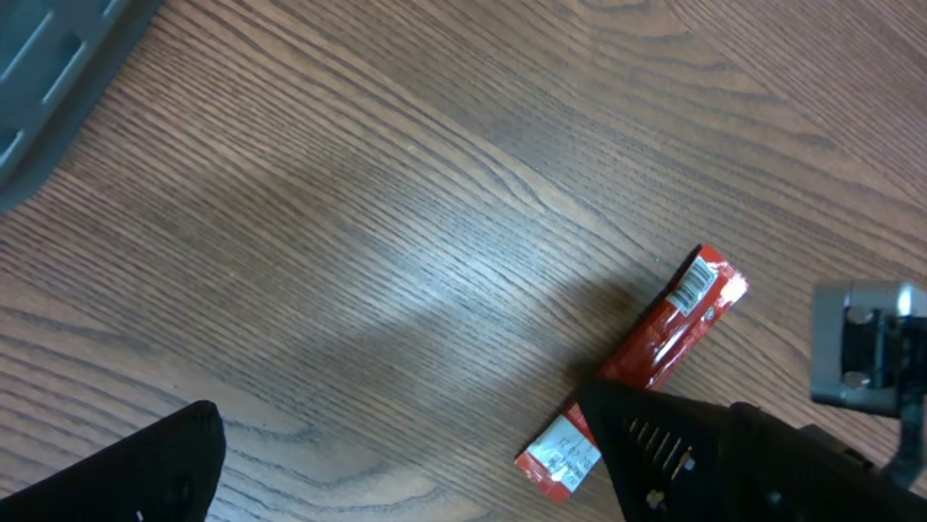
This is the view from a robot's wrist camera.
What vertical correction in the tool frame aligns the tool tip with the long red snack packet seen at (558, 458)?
Go 11.8 cm down.
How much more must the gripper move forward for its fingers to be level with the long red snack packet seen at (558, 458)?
Estimated 9.6 cm.
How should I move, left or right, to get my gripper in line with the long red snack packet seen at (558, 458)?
Confirmed: right.
